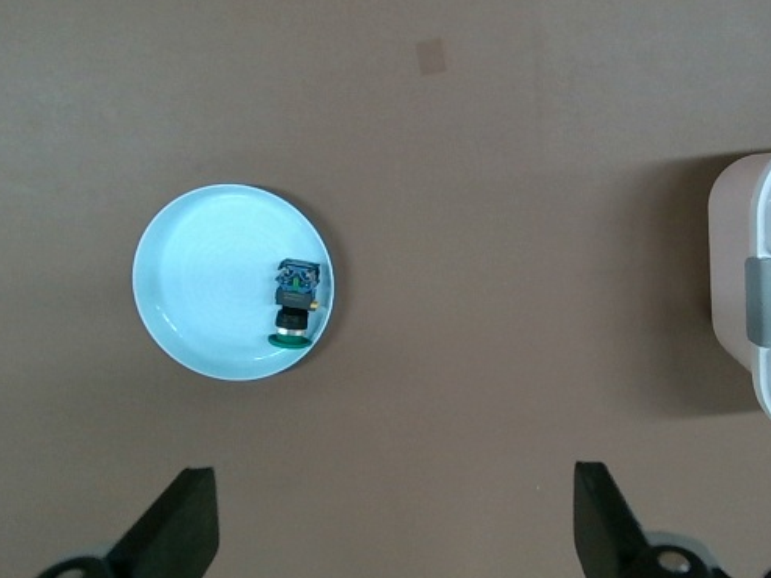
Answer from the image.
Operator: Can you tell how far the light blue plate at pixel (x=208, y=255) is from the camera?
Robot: 57.0 cm
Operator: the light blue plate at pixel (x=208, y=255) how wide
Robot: 18.4 cm
